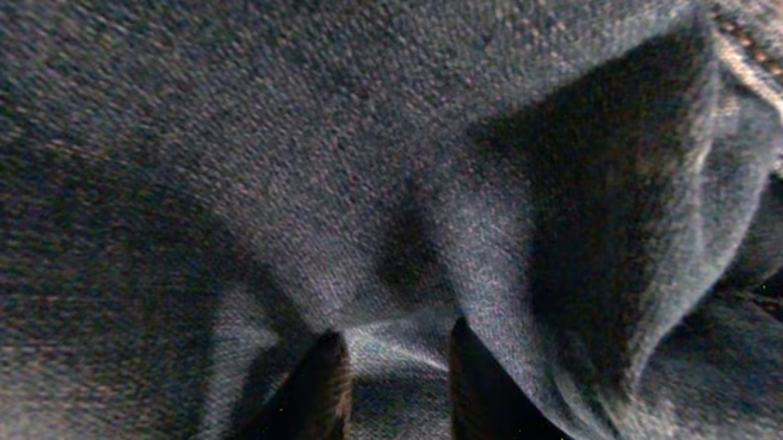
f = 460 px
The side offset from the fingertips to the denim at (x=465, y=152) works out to 0.011 m right.
